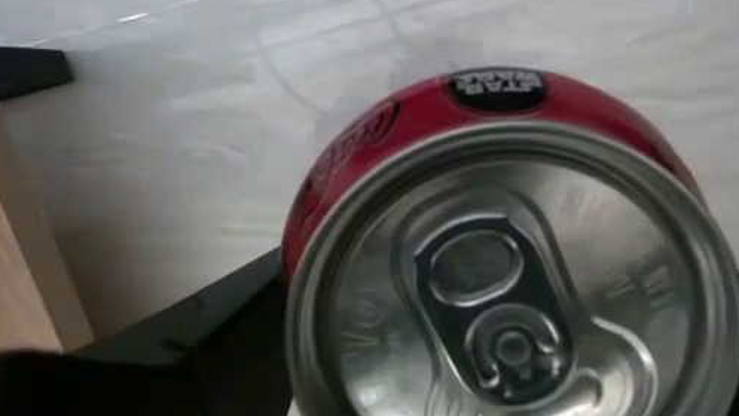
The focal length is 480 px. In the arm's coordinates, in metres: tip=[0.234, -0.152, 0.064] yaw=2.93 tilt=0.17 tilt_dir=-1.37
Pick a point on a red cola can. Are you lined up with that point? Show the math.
Red cola can: at (516, 306)
Where the gripper would land: (481, 256)
Offset right in the image ≈ 0.003 m
Offset up in the image ≈ 0.009 m, after correcting for the viewing angle (in raw pixels, the point is below the landing spot)
Image right, in the arm's axes = (cos(yaw), sin(yaw)) = (cos(2.93), sin(2.93)) = (-0.978, 0.210)
Image up, in the arm's axes = (-sin(yaw), cos(yaw)) = (-0.210, -0.978)
Move = offset right × image right + offset up × image up = 0.003 × (-0.978, 0.210) + 0.009 × (-0.210, -0.978) = (-0.005, -0.008) m
Goal = tip + move = (0.234, -0.152) + (-0.005, -0.008) = (0.229, -0.160) m
Length of the move = √((-0.005)² + (-0.008)²) = 0.009 m
Lined up (within 0.02 m)? 0.009 < 0.02, so yes
